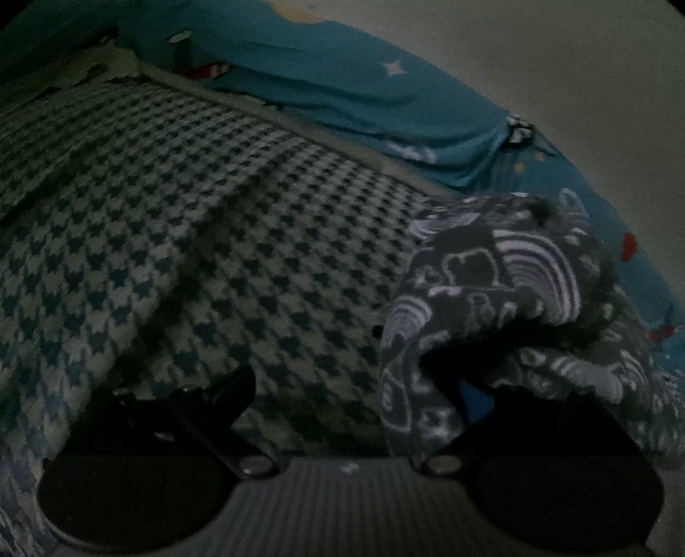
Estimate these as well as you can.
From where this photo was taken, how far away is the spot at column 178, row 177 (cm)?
24.6 centimetres from the camera.
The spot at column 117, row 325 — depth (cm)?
About 14.0 centimetres from the camera.
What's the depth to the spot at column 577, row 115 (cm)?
It's roughly 39.7 centimetres from the lens.
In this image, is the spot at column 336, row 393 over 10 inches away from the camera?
no
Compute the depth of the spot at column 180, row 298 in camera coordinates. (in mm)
It's about 174 millimetres away.
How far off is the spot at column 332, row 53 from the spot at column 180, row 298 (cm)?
Straight line: 40.8 centimetres.
